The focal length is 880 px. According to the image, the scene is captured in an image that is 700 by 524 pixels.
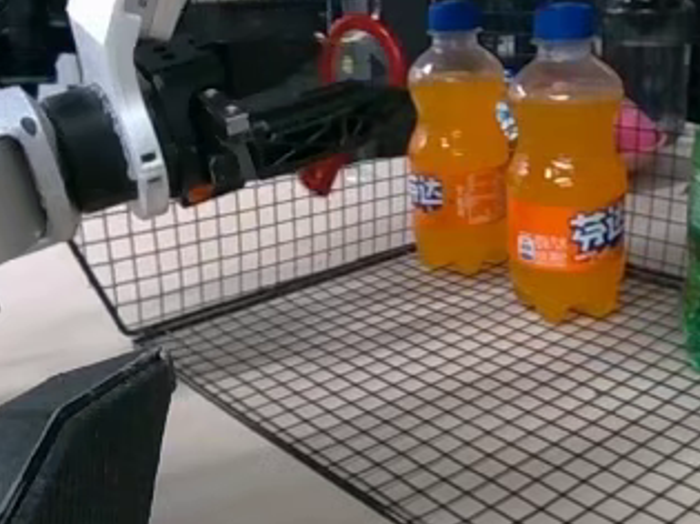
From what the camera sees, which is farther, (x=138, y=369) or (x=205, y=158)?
(x=205, y=158)

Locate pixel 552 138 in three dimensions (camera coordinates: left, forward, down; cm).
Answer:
(-10.1, 43.4, -6.1)

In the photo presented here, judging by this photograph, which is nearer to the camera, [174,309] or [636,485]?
[636,485]

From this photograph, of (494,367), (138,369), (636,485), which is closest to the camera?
(138,369)

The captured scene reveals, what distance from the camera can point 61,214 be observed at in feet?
1.07

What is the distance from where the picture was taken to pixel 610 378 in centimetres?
40.0

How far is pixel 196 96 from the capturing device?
1.091 feet

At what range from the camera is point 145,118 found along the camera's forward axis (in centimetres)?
32.1

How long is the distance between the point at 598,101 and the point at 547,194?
52 mm

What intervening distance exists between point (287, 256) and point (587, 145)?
22.0cm

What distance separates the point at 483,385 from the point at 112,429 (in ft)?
1.09

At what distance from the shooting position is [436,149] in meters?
0.51

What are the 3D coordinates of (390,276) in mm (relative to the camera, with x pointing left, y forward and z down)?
(-26, 544, 9)

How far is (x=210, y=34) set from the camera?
1.129ft

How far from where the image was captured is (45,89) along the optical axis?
350 mm

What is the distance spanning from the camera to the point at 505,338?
0.45 meters

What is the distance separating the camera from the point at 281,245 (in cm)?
59.6

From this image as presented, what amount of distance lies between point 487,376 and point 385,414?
5.7cm

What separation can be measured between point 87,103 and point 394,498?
0.18 metres

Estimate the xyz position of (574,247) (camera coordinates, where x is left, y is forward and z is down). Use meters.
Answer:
(-0.115, 0.443, -0.007)

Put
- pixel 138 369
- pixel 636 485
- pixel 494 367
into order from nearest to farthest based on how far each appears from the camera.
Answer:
pixel 138 369 → pixel 636 485 → pixel 494 367

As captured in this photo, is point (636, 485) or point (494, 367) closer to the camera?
point (636, 485)

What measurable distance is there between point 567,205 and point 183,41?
8.17 inches
